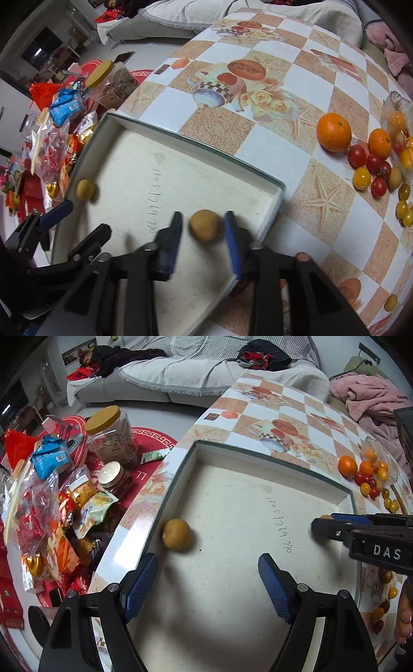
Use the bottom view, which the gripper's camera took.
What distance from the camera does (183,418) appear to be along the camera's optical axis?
3.519ft

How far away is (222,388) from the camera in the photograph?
702 mm

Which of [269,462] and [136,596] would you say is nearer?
[136,596]

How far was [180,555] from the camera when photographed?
0.462 ft

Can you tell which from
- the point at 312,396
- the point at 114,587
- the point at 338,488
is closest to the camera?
the point at 114,587

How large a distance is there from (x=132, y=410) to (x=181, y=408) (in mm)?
530

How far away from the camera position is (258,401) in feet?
0.892

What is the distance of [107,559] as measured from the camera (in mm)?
141

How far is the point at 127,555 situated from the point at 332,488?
0.247 m

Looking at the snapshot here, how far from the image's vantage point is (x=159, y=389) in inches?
32.17

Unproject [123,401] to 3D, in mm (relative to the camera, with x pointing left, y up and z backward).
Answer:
(971, 1284, -1313)

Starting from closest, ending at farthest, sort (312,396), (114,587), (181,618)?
1. (114,587)
2. (181,618)
3. (312,396)

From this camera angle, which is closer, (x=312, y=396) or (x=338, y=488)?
(x=338, y=488)

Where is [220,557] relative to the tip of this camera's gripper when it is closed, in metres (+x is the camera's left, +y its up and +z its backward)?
(-0.011, -0.006, -0.010)

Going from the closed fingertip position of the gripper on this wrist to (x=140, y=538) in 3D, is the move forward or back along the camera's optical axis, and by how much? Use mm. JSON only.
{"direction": "forward", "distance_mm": 22}

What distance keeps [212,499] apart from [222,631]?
0.426 ft

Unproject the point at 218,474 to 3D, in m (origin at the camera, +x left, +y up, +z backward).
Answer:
(-0.013, 0.044, -0.181)

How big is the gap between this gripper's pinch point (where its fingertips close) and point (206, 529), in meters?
0.028

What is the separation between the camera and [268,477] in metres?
0.175

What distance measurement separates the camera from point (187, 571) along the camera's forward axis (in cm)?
13.4

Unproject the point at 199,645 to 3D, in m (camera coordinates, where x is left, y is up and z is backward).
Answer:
(0.007, -0.117, -0.105)

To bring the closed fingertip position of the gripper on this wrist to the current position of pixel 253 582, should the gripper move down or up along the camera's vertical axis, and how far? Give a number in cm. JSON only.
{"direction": "down", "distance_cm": 2.8}

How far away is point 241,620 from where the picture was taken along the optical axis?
116 millimetres

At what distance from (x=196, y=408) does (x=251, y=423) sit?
45.31 inches

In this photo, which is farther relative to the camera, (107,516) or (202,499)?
(107,516)

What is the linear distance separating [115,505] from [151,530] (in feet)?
0.892

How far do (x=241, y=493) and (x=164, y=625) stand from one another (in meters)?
0.154
